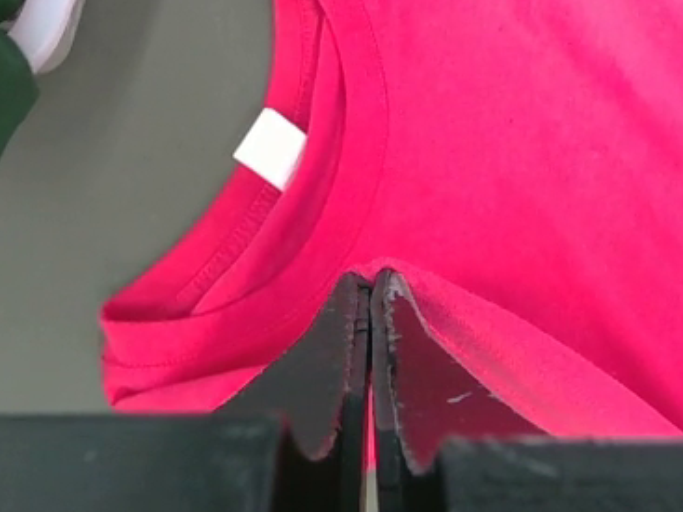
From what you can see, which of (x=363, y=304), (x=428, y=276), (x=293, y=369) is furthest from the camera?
(x=428, y=276)

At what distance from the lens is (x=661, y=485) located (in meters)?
0.032

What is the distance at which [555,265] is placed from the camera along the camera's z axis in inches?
12.48

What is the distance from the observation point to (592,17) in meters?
0.323

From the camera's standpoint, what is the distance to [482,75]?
12.72 inches

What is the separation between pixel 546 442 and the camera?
3.4 cm

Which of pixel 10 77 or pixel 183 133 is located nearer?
pixel 10 77

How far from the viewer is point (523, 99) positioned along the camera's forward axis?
323 millimetres

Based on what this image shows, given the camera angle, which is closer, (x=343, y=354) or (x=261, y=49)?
(x=343, y=354)

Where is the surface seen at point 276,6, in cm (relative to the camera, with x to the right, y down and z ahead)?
(-2.9, -11.2, 32.0)

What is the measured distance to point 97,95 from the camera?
12.69 inches

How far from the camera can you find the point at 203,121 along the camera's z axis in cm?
32.2

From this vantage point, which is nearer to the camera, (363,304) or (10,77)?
(363,304)

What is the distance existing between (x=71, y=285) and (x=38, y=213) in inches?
1.39

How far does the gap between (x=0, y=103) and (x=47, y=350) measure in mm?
144

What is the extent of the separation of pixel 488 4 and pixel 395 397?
0.279 meters

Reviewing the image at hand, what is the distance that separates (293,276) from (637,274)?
152 mm

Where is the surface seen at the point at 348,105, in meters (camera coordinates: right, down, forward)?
(0.003, -0.067, 0.318)

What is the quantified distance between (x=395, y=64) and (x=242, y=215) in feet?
0.314

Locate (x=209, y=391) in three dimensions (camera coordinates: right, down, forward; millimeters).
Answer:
(-51, 52, 290)

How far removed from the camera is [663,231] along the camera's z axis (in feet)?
1.057

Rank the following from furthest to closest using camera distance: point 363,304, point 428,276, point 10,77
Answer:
point 428,276, point 10,77, point 363,304

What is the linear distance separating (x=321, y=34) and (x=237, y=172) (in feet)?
0.233
